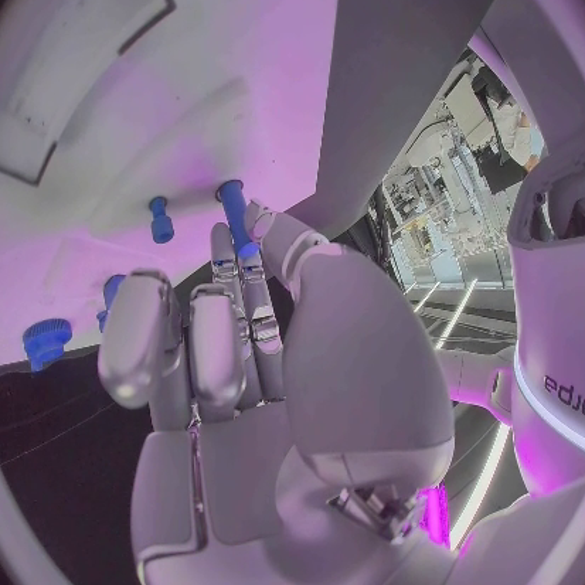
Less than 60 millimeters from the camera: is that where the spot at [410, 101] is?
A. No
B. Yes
A
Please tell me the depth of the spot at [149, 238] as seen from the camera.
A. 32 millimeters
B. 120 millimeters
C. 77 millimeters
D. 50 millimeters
B
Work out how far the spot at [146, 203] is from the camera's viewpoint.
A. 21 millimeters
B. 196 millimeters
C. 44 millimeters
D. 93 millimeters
D
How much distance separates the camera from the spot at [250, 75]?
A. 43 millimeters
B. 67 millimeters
B
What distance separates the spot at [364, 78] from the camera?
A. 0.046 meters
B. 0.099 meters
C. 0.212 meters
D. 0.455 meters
B
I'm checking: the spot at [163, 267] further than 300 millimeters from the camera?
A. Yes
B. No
B
